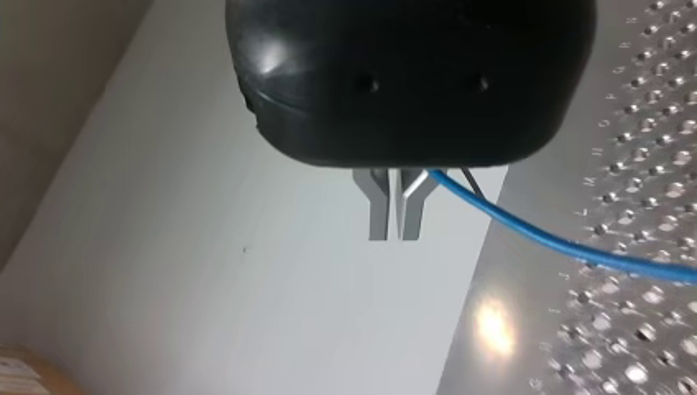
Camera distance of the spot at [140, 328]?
1.44 meters, roughly.
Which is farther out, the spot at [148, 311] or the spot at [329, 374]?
The spot at [148, 311], it's more distant.
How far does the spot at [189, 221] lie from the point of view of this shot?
That's 1.53 meters.
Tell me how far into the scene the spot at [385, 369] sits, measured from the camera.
About 1.07 meters from the camera.
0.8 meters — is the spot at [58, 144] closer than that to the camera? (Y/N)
N
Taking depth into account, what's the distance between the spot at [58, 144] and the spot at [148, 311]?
About 0.93 meters.
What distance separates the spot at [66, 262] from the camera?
Roughly 1.74 meters.
